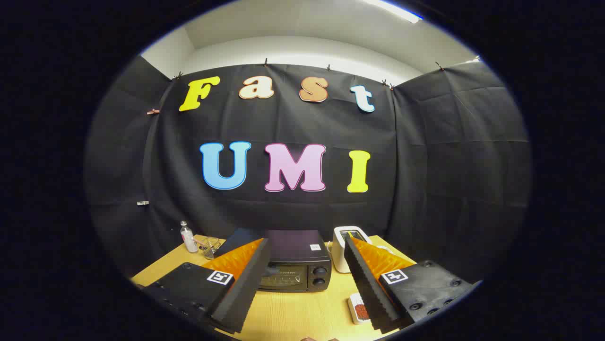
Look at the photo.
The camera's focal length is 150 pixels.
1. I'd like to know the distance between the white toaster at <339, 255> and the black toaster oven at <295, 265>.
244 millimeters
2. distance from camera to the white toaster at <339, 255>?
508 millimeters
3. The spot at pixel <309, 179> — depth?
909 millimeters
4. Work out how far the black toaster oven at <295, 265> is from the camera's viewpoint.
336 millimeters
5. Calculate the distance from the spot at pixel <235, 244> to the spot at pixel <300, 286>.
253 millimeters
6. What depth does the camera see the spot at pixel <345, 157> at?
962 millimeters
